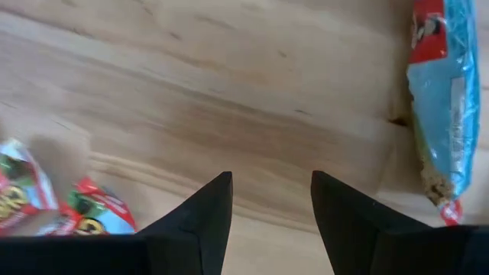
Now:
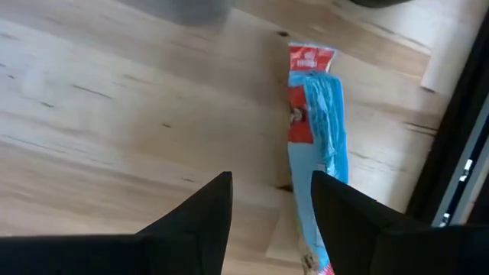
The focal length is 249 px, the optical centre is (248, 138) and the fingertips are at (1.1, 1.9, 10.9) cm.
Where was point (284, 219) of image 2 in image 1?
[396, 156]
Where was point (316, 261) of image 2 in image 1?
[450, 188]
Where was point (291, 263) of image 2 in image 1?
[402, 206]
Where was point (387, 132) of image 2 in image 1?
out of view
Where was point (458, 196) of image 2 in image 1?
out of view
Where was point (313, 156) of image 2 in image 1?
[447, 71]
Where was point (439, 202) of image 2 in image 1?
out of view
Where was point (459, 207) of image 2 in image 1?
out of view
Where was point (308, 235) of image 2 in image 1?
[439, 163]
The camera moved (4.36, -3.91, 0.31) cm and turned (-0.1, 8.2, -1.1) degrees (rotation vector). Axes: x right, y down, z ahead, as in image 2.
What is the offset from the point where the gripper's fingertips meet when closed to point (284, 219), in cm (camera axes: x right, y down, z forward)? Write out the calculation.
Same point in image 1: (396, 156)
Lens distortion: small
Corrected for the turn = (396, 156) rotated by (0.1, -8.2, 1.1) degrees = (351, 157)
Parallax in x = 351 - 284 = 67 px
Pixels from centre = 351 - 248 = 103 px
Depth = (focal length · move right - pixels from centre · move ahead) / parallax = (249 · 4.36 - 103 · 0.31) / 67 = (1085.64 - 31.93) / 67 = 1053.71 / 67 = 15.7 cm
Right of the camera = (x - centre x) · depth / focal length = (284 - 248) · 15.7 / 249 = 2.3 cm
Down from the camera = (y - centre y) · depth / focal length = (219 - 138) · 15.7 / 249 = 5.1 cm
Offset = (right, down, depth) - fingertips = (2.3, 5.1, 15.7) - (1.1, 1.9, 10.9) = (1.2, 3.2, 4.8) cm
Would the fingertips close on that exact spot? no
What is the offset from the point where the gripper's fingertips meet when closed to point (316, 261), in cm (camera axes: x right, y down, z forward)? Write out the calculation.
Same point in image 1: (450, 188)
Lens distortion: small
Corrected for the turn = (450, 188) rotated by (0.1, -8.2, 1.1) degrees = (396, 186)
Parallax in x = 396 - 316 = 80 px
Pixels from centre = 396 - 248 = 148 px
Depth = (focal length · move right - pixels from centre · move ahead) / parallax = (249 · 4.36 - 148 · 0.31) / 80 = (1085.64 - 45.88) / 80 = 1039.76 / 80 = 13.0 cm
Right of the camera = (x - centre x) · depth / focal length = (316 - 248) · 13.0 / 249 = 3.6 cm
Down from the camera = (y - centre y) · depth / focal length = (261 - 138) · 13.0 / 249 = 6.4 cm
Offset = (right, down, depth) - fingertips = (3.6, 6.4, 13.0) - (1.1, 1.9, 10.9) = (2.5, 4.5, 2.1) cm
Would the fingertips close on that exact spot? no
